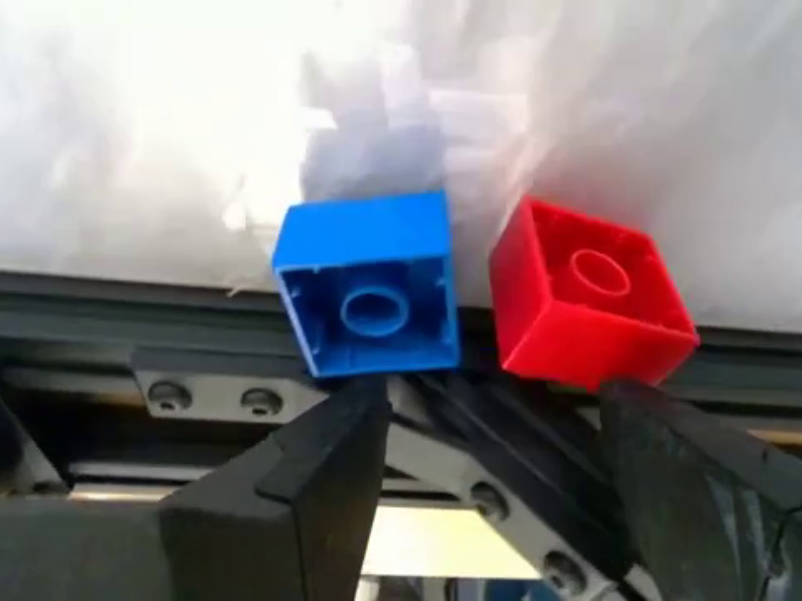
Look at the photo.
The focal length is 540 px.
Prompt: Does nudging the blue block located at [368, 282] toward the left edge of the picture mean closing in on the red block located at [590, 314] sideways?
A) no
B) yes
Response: A

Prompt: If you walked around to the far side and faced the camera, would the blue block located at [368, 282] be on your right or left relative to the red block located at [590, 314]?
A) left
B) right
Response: B

